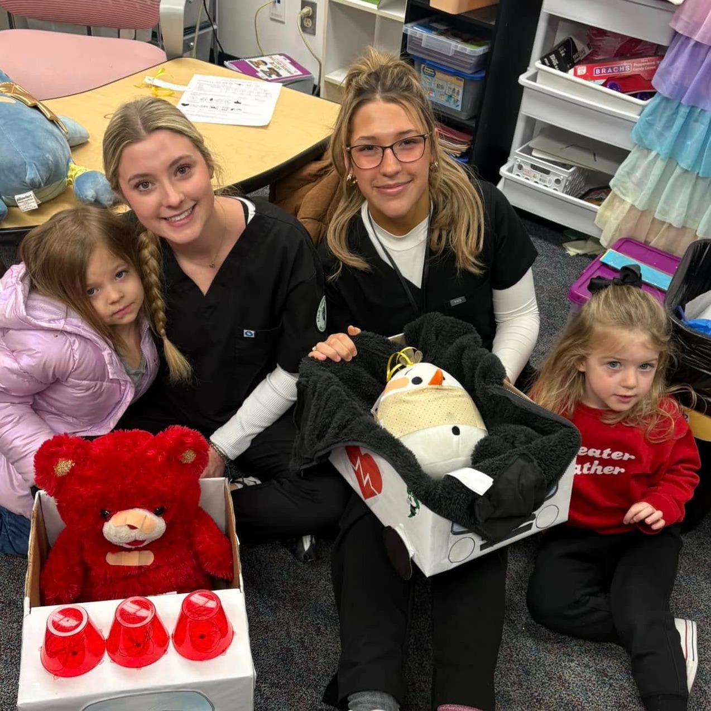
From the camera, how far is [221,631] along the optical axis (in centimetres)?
91

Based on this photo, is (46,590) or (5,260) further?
(5,260)

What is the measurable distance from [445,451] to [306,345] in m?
0.35

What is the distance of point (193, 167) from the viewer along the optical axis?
1.18 m

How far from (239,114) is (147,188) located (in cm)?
63

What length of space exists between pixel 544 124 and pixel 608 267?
679 millimetres

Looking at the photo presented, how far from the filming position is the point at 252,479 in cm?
147

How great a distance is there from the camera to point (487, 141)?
7.98ft

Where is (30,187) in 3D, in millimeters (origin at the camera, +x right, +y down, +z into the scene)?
(-605, -313, 1326)

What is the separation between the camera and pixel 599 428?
4.25 ft

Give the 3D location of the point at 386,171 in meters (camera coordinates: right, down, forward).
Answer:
(0.05, -0.33, 1.27)

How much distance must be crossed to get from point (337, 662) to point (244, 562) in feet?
0.90

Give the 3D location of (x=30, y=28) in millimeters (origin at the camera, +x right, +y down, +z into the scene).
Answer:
(-1321, -1332, 2902)

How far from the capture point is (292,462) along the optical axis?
1263mm

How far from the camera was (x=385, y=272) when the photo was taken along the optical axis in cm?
140

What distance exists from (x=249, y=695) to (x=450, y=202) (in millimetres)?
914

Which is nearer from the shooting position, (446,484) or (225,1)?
(446,484)

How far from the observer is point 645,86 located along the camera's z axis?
6.64ft

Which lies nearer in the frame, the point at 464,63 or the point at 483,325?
the point at 483,325

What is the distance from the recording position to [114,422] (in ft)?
4.20

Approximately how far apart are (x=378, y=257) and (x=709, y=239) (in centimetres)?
71

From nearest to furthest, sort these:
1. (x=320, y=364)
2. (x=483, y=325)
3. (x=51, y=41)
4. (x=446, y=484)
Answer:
(x=446, y=484)
(x=320, y=364)
(x=483, y=325)
(x=51, y=41)

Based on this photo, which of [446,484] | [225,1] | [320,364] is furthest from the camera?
[225,1]
